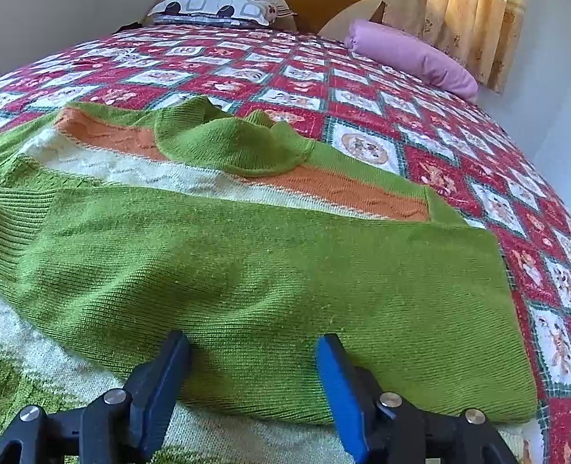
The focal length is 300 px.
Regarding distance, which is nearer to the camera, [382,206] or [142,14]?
[382,206]

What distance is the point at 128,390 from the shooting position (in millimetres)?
68

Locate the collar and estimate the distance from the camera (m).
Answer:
(228, 139), 0.209 m

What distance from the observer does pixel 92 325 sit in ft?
0.309

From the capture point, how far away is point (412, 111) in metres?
0.495

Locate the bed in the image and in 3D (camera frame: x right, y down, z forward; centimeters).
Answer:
(420, 85), at (44.2, -47.6, 82.6)

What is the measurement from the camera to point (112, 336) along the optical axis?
0.313 ft

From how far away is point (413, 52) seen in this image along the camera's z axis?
91.2cm

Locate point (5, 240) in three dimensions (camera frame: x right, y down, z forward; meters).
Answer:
(-0.157, 0.000, 0.116)

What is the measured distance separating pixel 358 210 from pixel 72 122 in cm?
25.0

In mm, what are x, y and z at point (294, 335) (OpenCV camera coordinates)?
(4, 40, 114)

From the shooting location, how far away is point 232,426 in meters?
0.083

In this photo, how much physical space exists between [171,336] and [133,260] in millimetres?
43

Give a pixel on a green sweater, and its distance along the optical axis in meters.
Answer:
(248, 267), 0.134 meters

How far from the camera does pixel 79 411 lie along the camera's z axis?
2.27 inches

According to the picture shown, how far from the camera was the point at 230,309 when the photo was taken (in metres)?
0.117

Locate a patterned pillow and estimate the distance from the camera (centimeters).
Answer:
[218,9], 102.2 centimeters

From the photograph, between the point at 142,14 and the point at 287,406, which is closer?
the point at 287,406

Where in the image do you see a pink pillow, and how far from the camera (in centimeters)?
(411,55), 91.5 centimeters

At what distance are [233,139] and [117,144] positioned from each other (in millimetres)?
99

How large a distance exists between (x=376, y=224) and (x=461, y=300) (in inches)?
2.70
